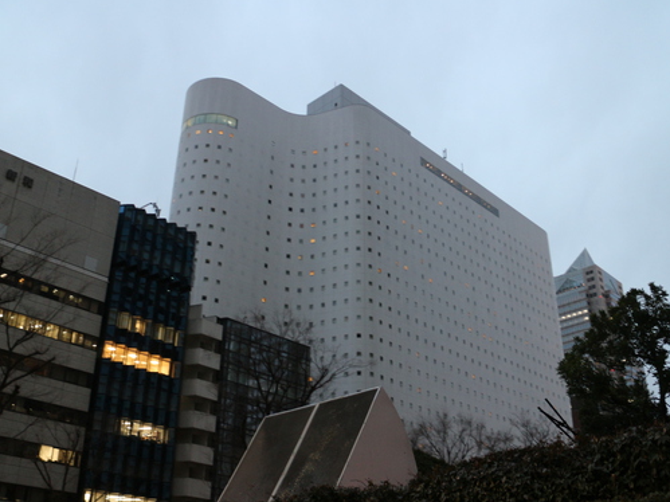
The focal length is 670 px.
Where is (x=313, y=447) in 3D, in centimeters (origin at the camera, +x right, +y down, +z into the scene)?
(-51, 466, 1585)

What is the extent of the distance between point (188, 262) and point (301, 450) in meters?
45.1

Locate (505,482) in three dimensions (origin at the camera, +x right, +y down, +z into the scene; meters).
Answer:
(2.49, 3.38, 9.76)

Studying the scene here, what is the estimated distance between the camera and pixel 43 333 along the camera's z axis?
4337cm

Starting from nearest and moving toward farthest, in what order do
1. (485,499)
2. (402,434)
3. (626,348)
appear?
(485,499)
(402,434)
(626,348)

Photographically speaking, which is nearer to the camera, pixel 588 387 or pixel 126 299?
pixel 588 387

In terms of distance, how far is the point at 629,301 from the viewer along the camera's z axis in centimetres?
2936

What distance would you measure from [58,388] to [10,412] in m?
3.55

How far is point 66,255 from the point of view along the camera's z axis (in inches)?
1881

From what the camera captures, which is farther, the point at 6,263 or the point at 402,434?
the point at 6,263

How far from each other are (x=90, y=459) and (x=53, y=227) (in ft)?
54.1

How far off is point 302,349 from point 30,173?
1187 inches

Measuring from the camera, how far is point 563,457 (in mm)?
9515

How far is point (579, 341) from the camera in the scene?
99.7 feet

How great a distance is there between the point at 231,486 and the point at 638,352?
64.9 ft

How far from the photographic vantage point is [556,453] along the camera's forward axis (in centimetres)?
963

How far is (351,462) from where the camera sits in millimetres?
14085

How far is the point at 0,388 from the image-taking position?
44.1ft

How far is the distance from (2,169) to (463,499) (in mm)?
45250

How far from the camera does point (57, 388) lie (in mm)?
45154

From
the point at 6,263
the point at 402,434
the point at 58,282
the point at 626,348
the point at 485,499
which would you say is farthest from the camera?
the point at 58,282

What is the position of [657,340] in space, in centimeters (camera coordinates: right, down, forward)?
(1381, 383, 2879)

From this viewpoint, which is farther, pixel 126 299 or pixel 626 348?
pixel 126 299
